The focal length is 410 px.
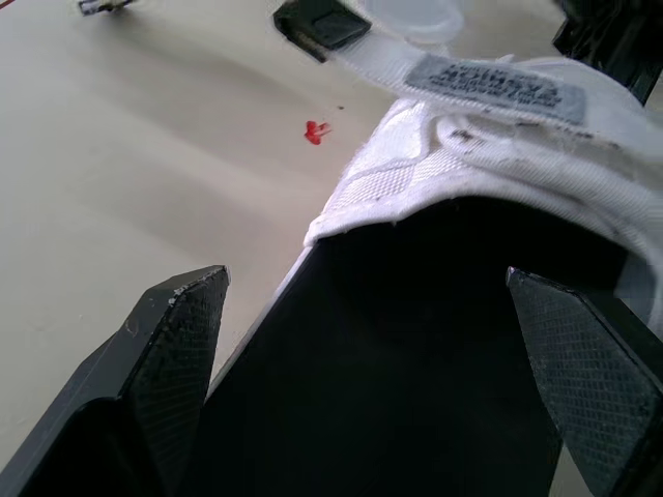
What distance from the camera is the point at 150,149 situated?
0.151 m

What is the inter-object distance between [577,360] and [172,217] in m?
0.122

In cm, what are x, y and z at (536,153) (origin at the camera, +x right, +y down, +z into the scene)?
(4.7, -2.2, 9.3)

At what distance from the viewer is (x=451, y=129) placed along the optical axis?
0.337 feet

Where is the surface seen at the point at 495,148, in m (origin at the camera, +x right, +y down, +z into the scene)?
(0.038, -0.024, 0.096)

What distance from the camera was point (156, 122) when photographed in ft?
0.519

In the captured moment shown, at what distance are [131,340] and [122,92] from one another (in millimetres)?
136

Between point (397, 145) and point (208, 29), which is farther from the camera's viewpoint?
point (208, 29)

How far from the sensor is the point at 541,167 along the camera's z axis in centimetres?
9.2

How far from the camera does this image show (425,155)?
107mm

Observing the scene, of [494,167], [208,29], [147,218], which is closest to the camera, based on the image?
[494,167]

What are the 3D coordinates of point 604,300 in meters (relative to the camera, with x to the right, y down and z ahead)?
(0.049, 0.009, 0.073)

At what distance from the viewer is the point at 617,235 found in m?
0.096

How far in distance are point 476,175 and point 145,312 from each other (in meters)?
0.079

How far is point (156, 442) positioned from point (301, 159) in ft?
0.393

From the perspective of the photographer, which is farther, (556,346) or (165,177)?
(165,177)

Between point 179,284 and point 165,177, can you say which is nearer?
point 179,284

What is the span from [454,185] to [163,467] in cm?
8.4

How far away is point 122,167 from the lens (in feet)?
0.475

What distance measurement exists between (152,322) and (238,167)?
9.8 cm

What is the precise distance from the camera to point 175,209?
0.458 ft

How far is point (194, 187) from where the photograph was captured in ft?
0.477

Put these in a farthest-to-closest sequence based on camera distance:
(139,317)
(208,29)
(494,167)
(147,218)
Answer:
(208,29)
(147,218)
(494,167)
(139,317)
